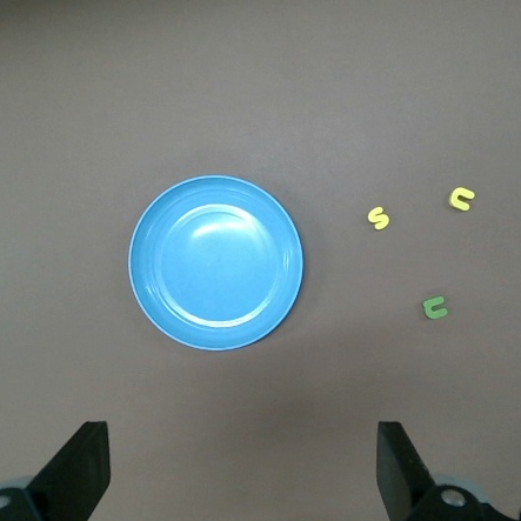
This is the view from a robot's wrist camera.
Prompt: Where along the depth axis is the blue plate, counting from the camera?
Response: 53.2 cm

Prompt: For my lab report, what is the width of the blue plate?
Response: 19.7 cm

